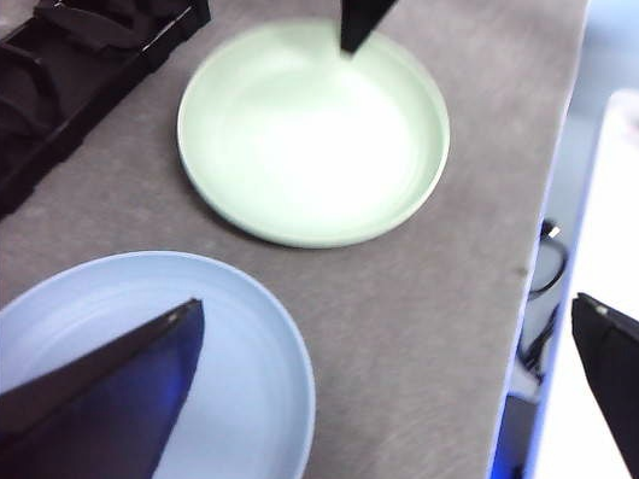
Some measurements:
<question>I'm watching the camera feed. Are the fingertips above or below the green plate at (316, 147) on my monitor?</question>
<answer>Below.</answer>
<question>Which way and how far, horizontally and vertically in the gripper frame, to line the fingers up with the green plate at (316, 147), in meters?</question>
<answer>Left: 0.060 m and down: 0.043 m.</answer>
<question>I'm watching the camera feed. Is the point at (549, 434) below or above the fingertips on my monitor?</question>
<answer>Below.</answer>
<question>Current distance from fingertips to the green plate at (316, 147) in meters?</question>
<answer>0.338 m.</answer>
